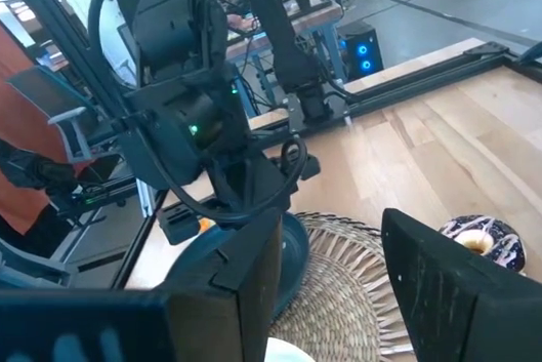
How far laterally do the gripper fingers have to travel to be aligned with the blue-iced donut? That's 16.4 centimetres right.
After a 40 centimetres push forward along its pointing axis, is the end effector still shy of the blue-iced donut? (yes/no) No
What up/down adjustment of the end effector, in its own frame, centers it on the blue-iced donut? Moving 10.9 centimetres down aligns it.
